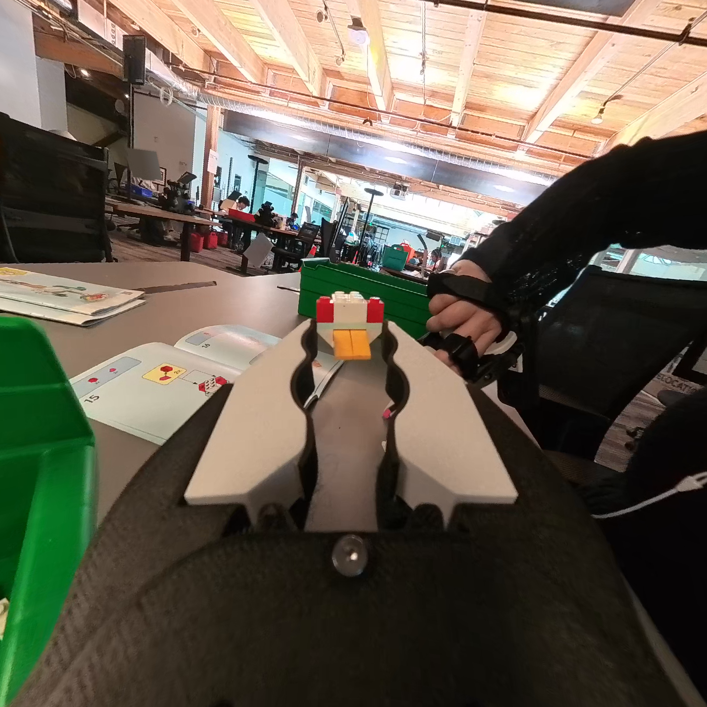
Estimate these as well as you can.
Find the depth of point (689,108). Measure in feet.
10.6 feet
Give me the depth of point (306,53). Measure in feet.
14.8 feet
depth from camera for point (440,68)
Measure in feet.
13.9 feet
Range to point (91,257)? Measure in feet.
5.8 feet
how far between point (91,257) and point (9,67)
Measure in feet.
19.7 feet
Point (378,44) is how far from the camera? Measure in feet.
12.5 feet
